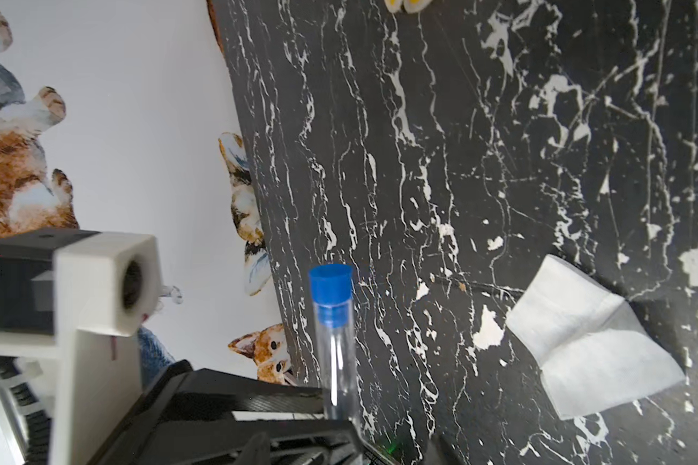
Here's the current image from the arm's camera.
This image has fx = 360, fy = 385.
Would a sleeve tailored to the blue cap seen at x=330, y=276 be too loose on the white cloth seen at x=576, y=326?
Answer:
No.
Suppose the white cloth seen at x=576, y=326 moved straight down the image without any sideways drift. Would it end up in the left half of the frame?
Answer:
No.
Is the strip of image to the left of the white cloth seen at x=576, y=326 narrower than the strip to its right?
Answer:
No.
